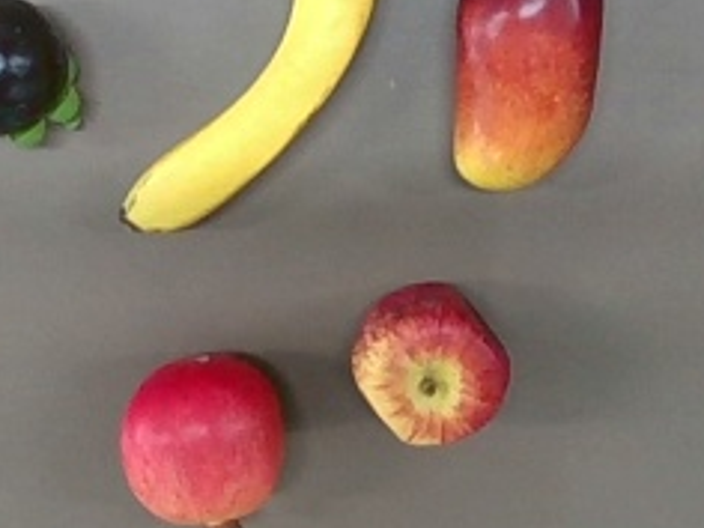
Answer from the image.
If the image is cropped to the columns between its right edge and the evenly red round fruit at (204, 428)'s center, is the apple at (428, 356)'s center inside the crop?

yes

Suppose the banana leans over sideways onto the apple. Which side of the banana should be propped, right or left, camera's view?

right

If you covered the half of the photo that does show the banana, which half would stay visible, left or right?

right

Is the left half of the image free of the evenly red round fruit at (204, 428)?

no

